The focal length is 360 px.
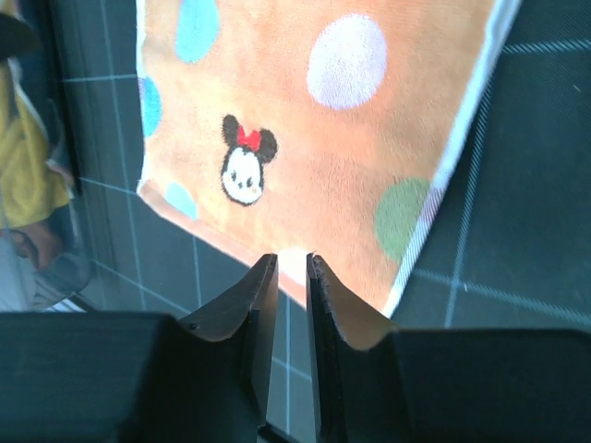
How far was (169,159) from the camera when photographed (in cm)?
28.9

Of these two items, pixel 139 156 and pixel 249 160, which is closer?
pixel 249 160

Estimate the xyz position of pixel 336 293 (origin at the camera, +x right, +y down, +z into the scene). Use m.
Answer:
(0.011, 0.020, 0.102)

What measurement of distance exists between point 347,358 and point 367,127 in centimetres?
15.5

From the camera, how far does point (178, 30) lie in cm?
25.1

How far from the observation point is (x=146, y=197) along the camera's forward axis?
314mm

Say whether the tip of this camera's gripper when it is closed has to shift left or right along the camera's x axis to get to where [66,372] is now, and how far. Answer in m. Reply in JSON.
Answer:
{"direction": "left", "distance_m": 0.017}

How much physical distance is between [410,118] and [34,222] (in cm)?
44.7

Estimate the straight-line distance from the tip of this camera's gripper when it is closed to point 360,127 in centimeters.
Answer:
8.3

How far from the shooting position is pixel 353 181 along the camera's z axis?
19.6cm

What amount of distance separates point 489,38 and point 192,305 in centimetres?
30.6

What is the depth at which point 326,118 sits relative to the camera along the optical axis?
196mm

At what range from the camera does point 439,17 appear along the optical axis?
6.09 inches

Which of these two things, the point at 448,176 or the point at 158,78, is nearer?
the point at 448,176

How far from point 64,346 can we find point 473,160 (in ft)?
0.560

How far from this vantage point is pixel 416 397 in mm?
31

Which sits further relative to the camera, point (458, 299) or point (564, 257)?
point (458, 299)

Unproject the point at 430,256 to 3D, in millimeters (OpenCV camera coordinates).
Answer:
(70, 18, 188)

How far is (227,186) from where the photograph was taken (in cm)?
25.6

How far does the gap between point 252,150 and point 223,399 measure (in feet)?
0.630

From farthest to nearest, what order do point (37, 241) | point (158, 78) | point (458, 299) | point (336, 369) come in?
point (37, 241) > point (158, 78) > point (458, 299) > point (336, 369)

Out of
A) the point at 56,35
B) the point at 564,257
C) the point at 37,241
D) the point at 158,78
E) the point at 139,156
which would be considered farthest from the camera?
the point at 37,241

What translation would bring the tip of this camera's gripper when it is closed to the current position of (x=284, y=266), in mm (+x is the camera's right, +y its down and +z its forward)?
(-5, 12, 92)

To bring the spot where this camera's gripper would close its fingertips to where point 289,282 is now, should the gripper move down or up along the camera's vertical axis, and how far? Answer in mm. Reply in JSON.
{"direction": "down", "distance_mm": 23}

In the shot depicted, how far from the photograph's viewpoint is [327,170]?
204 mm

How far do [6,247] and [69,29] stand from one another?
256mm

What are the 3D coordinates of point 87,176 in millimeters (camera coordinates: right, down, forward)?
(-242, -51, 414)
